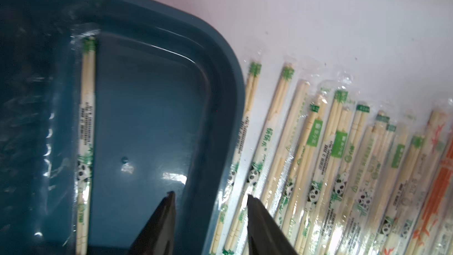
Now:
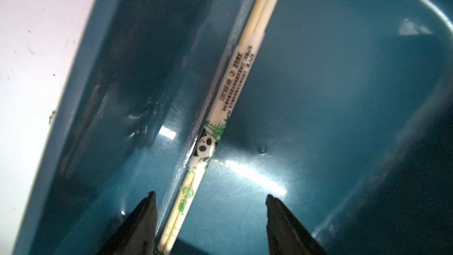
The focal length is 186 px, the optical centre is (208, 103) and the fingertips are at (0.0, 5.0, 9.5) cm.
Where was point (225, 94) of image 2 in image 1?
[82, 134]
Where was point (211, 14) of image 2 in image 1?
[56, 91]
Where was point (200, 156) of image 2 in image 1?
[81, 179]
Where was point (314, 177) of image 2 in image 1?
[164, 170]
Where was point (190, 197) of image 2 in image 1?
[84, 210]
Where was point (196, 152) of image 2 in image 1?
[77, 177]
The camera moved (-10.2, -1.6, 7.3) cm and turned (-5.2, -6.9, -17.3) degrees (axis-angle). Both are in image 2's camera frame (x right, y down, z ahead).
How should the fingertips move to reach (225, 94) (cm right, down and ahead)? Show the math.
In image 1: (82, 134)
Lens distortion: small
Without the rotation = (82, 134) rotated by (5.2, 6.9, 17.3) degrees = (112, 83)
Parallax in x = 112 - 225 = -113 px
Pixels from centre = 112 - 208 = -96 px
Depth = (focal length * move right - pixels from centre * move ahead) / parallax = (186 * (-10.2) - (-96) * 7.3) / (-113) = (-1897.2 - (-700.8)) / (-113) = -1196.4 / (-113) = 10.6 cm
Right of the camera = (x - centre x) * depth / focal length = (225 - 208) * 10.6 / 186 = 1.0 cm
Down from the camera = (y - centre y) * depth / focal length = (94 - 103) * 10.6 / 186 = -0.5 cm
Offset = (right, down, depth) - fingertips = (1.0, -0.5, 10.6) - (0.0, 5.0, 9.5) = (1.0, -5.5, 1.1) cm
Between the fingers? no
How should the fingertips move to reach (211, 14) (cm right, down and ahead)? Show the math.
In image 1: (56, 91)
Lens distortion: small
Without the rotation = (56, 91) rotated by (5.2, 6.9, 17.3) degrees = (99, 37)
Parallax in x = 99 - 211 = -112 px
Pixels from centre = 99 - 208 = -109 px
Depth = (focal length * move right - pixels from centre * move ahead) / parallax = (186 * (-10.2) - (-109) * 7.3) / (-112) = (-1897.2 - (-795.7)) / (-112) = -1101.5 / (-112) = 9.8 cm
Right of the camera ≈ 0.1 cm
Down from the camera ≈ -4.4 cm
Offset = (right, down, depth) - fingertips = (0.1, -4.4, 9.8) - (0.0, 5.0, 9.5) = (0.1, -9.4, 0.3) cm
Between the fingers? no
